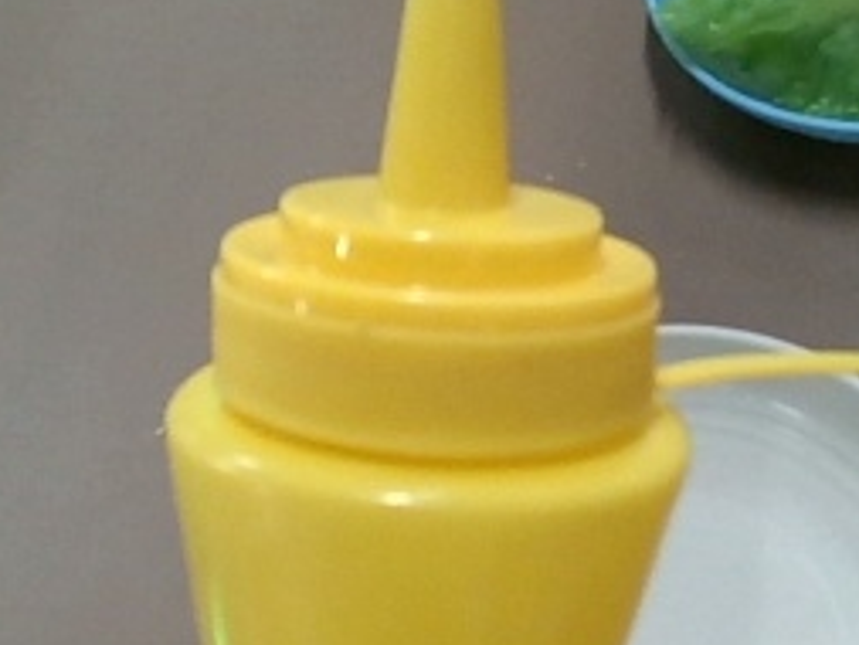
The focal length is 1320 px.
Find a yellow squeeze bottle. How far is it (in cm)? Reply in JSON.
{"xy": [429, 453], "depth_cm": 9.0}
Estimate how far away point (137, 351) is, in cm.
49.6
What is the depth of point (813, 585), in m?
0.344
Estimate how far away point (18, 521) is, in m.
0.482
